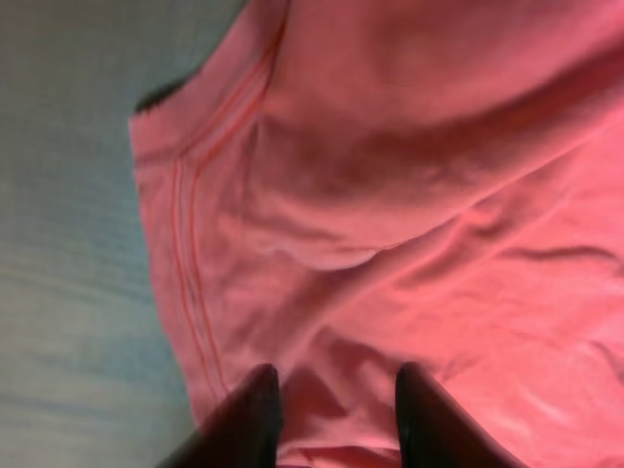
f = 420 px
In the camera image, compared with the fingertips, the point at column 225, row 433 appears lower.
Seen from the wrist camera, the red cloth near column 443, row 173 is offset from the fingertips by 4 centimeters right.
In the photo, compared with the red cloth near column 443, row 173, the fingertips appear lower.
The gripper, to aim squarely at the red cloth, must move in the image up.
